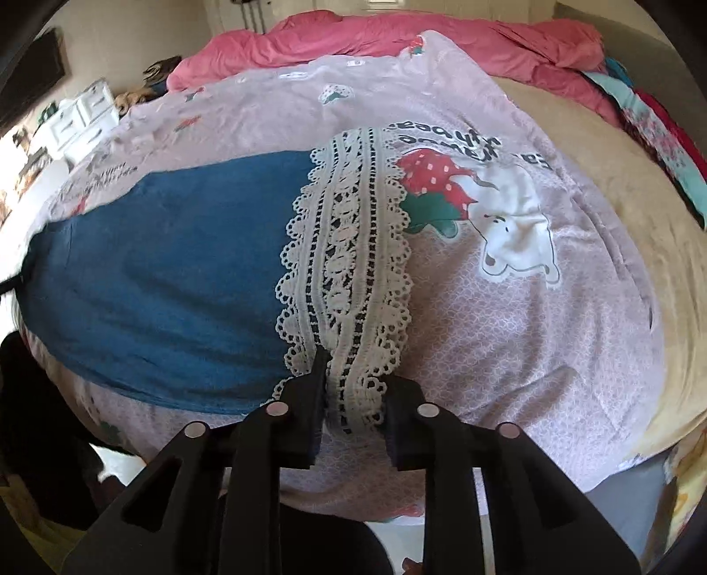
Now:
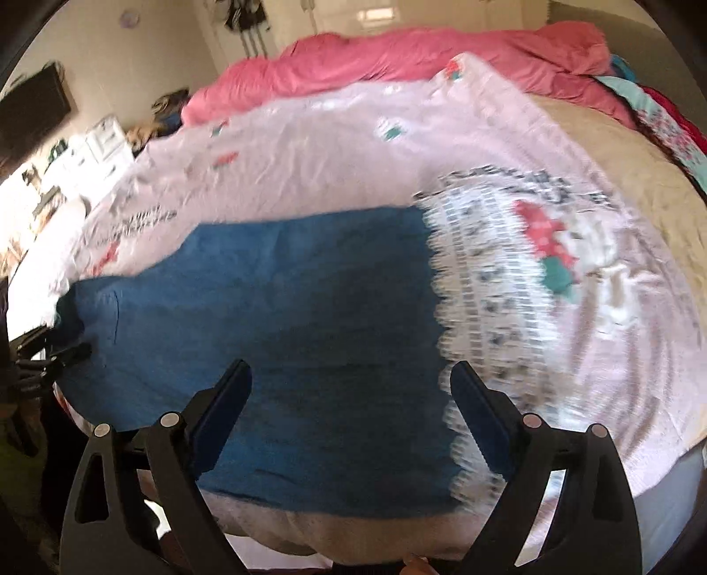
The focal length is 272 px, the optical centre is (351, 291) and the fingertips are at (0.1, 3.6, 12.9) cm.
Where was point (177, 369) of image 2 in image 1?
[99, 284]
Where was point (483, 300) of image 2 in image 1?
[332, 216]
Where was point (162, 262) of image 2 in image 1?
[113, 202]
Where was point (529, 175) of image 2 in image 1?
[455, 133]
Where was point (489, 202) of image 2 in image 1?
[371, 138]
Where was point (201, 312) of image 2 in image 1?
[128, 238]
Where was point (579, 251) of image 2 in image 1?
[483, 196]
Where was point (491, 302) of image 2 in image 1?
[337, 218]
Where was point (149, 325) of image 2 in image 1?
[89, 252]
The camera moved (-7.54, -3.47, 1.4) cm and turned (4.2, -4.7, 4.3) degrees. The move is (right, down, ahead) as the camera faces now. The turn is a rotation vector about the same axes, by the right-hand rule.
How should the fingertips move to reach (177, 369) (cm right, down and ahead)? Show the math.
Same point in image 1: (99, 284)
Lens distortion: too large to triangulate
Depth ≈ 16.0 cm
Right of the camera ≈ -12.4 cm
Down from the camera ≈ 5.6 cm
Offset = (right, down, depth) - fingertips = (-12.4, 5.6, 16.0) - (0.1, 3.6, 12.9) = (-12.5, 2.0, 3.1) cm
Would the fingertips close on that exact spot? no
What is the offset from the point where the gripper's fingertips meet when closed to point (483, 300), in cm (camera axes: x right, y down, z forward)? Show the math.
Same point in image 1: (332, 216)
Lens distortion: too large to triangulate
Depth ≈ 13.9 cm
Right of the camera ≈ 7.4 cm
Down from the camera ≈ 0.5 cm
Offset = (right, down, depth) - fingertips = (7.4, 0.5, 13.9) - (0.1, 3.6, 12.9) = (7.3, -3.1, 1.0) cm
Would the fingertips close on that exact spot? no
